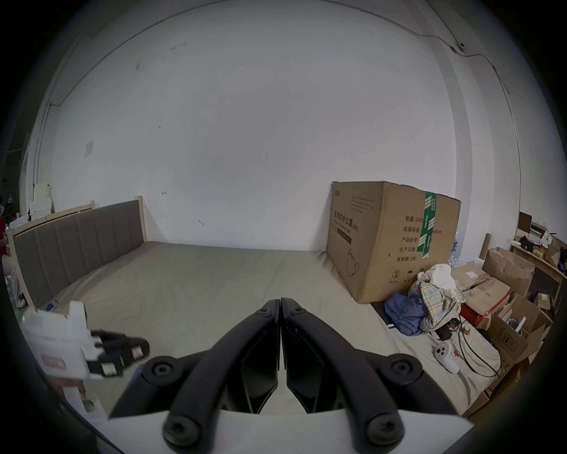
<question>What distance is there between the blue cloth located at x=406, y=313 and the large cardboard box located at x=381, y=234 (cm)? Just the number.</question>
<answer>31.3</answer>
